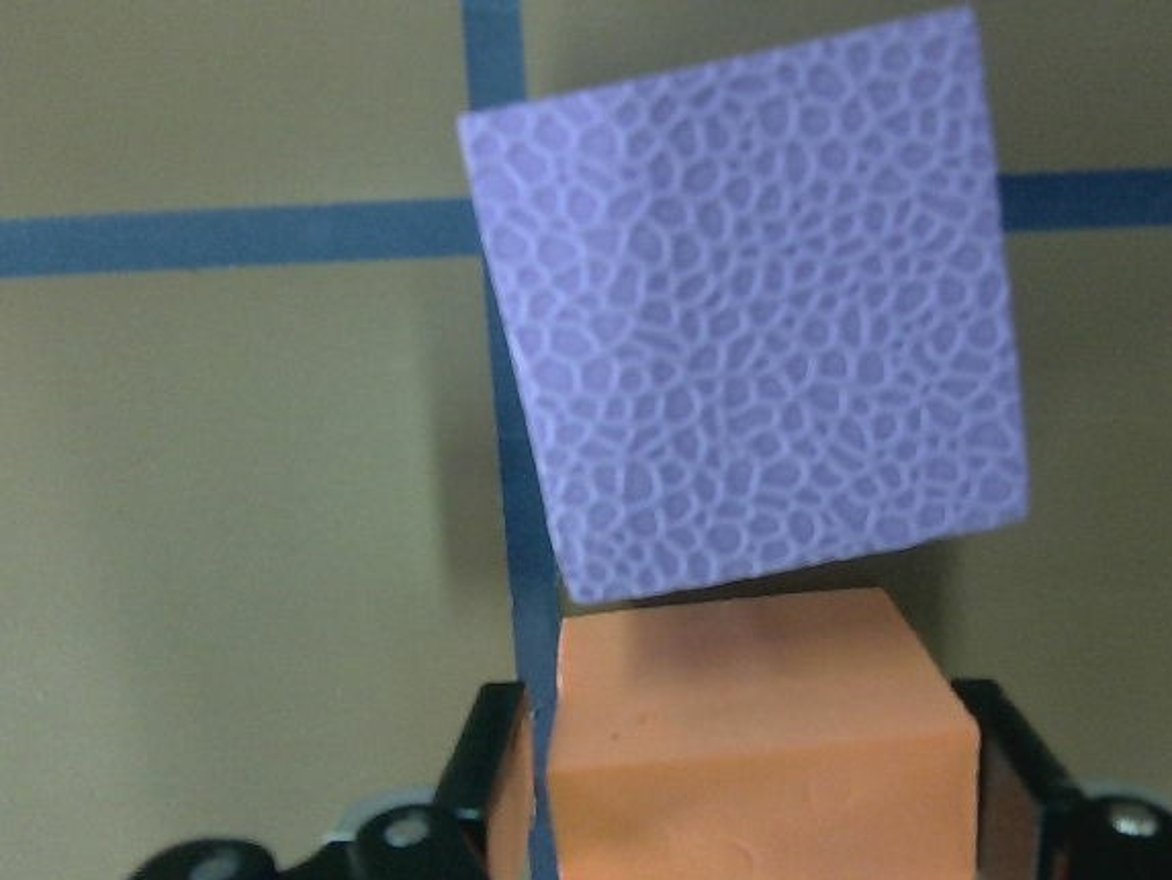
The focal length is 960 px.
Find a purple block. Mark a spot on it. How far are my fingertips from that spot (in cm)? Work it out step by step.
Where the fingertips would meet: pixel (740, 720), depth ≈ 15.9 cm
Purple block: pixel (747, 250), depth ≈ 11.0 cm
Forward = object depth − fingertip depth = 11.0 − 15.9 = -4.9 cm
Right of the fingertips ≈ -0.3 cm
Down from the fingertips ≈ -6.6 cm
Total distance = √(forward² + right² + down²) = √((-4.9)² + (-0.3)² + (-6.6)²) = 8.2 cm
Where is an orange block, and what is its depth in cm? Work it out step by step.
Pixel: (765, 756)
Opposite edges: (551, 792), (974, 784)
Apparent size = √((974 − 551)² + (792 − 784)²) = 423 px
Physical size ≈ 5.8 cm
Distance = focal length × physical size / apparent size = 960 × 5.8 / 423 = 13.2 cm
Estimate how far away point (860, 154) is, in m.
0.107
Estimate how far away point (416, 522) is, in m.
0.184
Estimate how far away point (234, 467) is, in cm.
18.1
